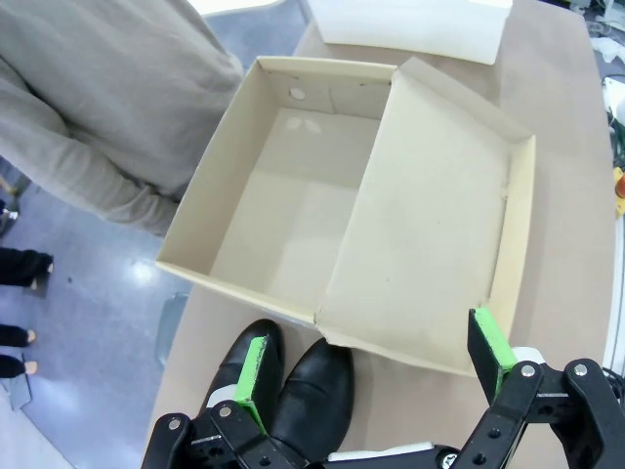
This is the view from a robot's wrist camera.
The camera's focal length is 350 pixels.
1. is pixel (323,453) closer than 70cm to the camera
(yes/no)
Yes.
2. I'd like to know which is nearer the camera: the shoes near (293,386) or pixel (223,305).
shoes near (293,386)
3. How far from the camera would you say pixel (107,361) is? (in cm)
154.6
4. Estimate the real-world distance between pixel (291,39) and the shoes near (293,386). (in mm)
2005
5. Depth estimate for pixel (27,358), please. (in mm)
1717
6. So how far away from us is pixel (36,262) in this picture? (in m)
1.778
